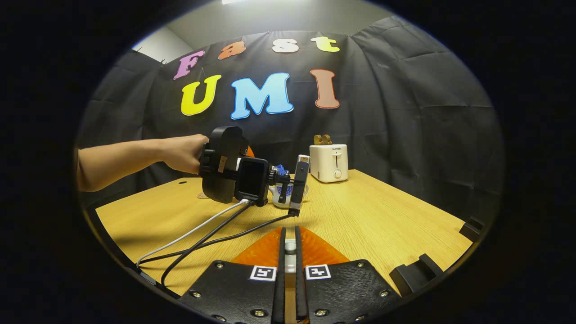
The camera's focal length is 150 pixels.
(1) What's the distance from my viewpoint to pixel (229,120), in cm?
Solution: 72.8
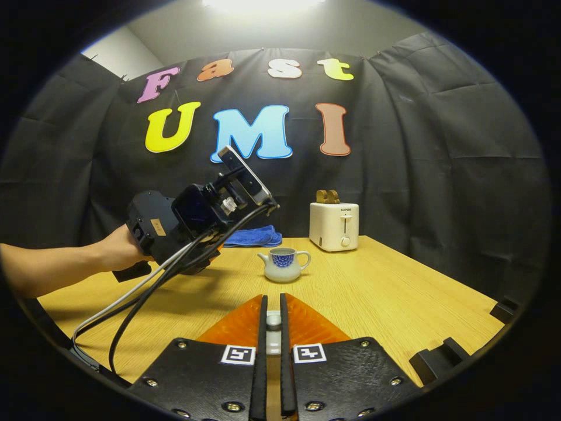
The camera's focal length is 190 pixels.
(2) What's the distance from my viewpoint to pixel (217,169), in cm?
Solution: 75.5
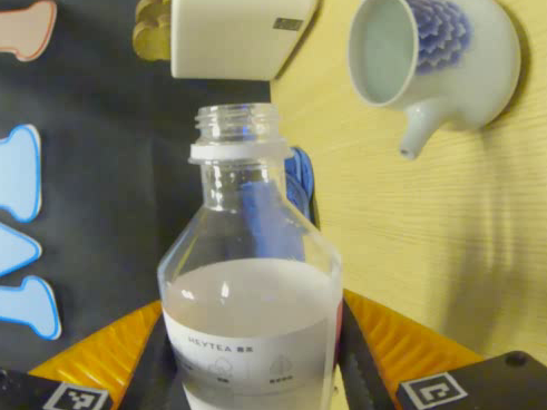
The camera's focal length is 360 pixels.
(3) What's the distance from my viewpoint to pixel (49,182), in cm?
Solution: 48.0
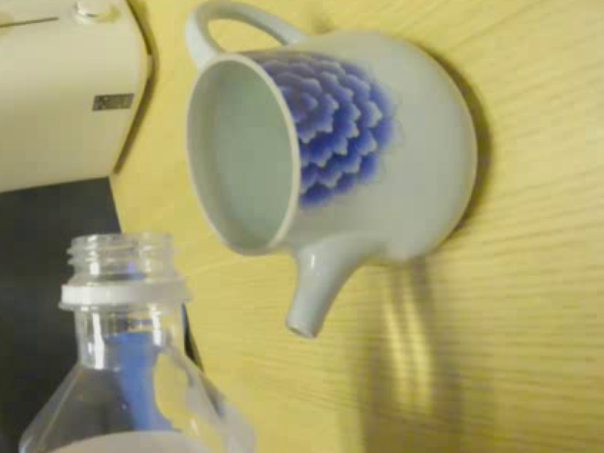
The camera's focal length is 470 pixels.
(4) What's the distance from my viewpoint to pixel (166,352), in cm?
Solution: 10.6
